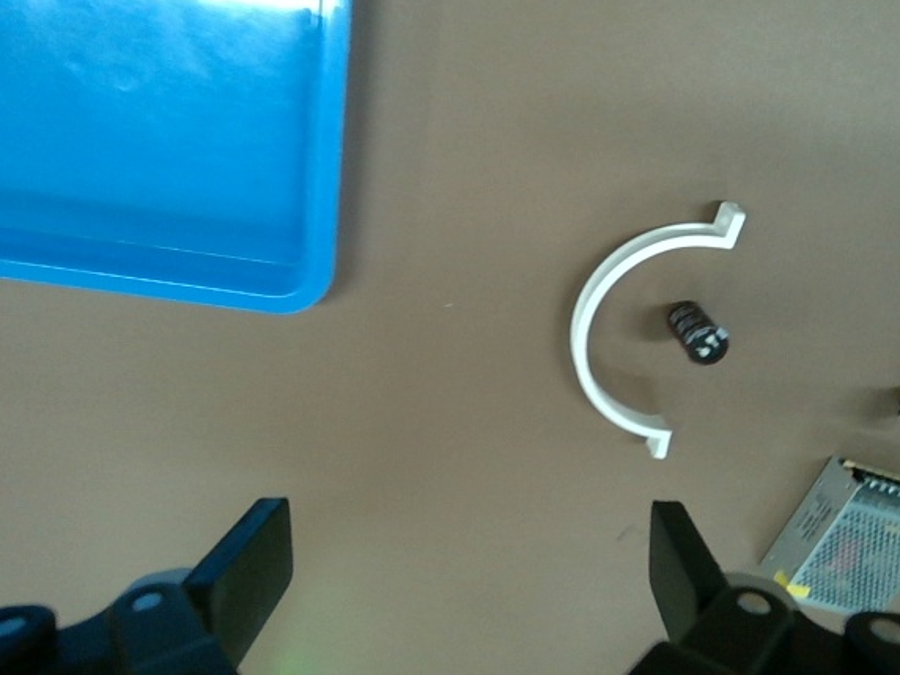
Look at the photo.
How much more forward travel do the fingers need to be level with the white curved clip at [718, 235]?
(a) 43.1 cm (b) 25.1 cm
b
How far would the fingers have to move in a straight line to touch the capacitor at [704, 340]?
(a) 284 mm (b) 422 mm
a
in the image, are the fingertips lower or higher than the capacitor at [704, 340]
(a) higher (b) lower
b
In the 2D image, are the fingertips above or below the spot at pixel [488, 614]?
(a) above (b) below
a
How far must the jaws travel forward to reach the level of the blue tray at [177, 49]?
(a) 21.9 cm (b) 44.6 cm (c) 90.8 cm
a
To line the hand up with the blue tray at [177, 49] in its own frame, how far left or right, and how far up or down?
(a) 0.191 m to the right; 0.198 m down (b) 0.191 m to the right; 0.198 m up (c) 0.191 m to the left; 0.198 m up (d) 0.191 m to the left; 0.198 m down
c
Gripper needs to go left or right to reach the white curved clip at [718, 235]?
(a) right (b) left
a
